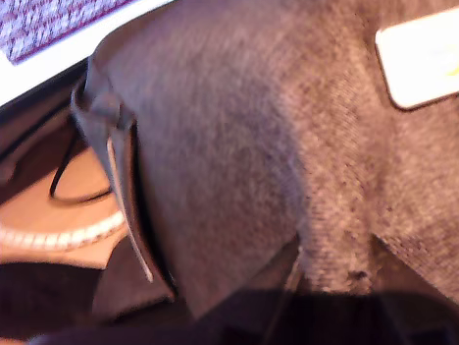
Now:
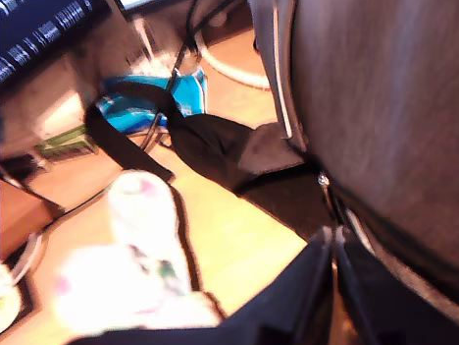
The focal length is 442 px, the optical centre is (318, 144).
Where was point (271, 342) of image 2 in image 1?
on the gripper
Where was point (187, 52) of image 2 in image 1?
out of view
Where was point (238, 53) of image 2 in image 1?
[29, 212]
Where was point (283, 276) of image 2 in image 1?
on the gripper
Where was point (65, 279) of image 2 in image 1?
out of view
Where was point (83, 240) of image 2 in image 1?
out of view
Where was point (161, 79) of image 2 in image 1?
out of view
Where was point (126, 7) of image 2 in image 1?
out of view
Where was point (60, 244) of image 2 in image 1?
out of view
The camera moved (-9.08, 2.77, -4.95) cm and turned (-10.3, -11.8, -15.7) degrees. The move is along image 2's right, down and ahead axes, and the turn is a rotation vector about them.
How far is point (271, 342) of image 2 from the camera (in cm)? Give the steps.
Match in image 1: it moves with the camera, so can't triangulate
Depth by eye ~ 6.0 cm
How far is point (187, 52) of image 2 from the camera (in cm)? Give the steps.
Match in image 1: out of view, so can't triangulate
Depth by eye ~ 54.1 cm
